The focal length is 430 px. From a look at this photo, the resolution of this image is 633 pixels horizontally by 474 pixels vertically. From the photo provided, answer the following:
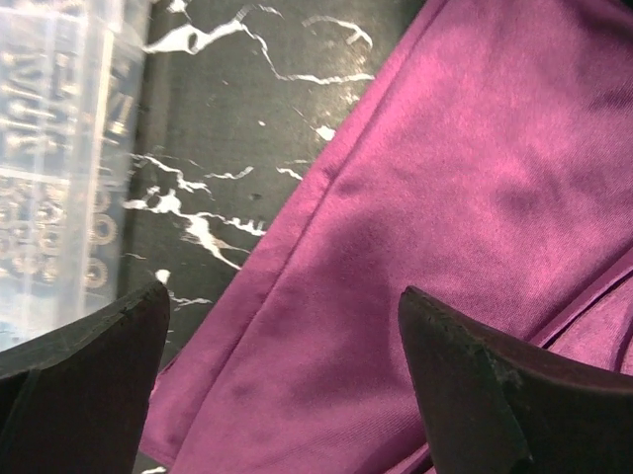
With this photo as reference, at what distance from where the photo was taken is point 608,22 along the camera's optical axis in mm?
156

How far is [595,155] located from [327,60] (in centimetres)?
10.4

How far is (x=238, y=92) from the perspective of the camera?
0.555ft

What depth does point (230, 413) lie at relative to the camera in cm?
18.2

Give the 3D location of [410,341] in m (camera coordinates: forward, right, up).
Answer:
(0.137, 0.030, -0.033)

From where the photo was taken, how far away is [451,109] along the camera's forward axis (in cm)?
16.1

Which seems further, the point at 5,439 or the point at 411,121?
the point at 411,121

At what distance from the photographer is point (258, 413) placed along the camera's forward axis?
0.181 m

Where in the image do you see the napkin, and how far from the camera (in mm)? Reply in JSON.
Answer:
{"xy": [491, 149], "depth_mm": 162}

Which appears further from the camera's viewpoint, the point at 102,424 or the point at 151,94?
the point at 151,94

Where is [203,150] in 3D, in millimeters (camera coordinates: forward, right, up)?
(172, -46, 35)

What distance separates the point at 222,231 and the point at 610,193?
0.148 meters

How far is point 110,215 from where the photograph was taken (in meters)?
0.170

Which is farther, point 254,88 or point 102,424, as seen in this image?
point 254,88

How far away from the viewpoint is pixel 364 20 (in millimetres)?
163

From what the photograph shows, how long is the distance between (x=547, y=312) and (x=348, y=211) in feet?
0.276

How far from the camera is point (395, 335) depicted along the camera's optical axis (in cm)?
17.2

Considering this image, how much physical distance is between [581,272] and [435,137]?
0.074m
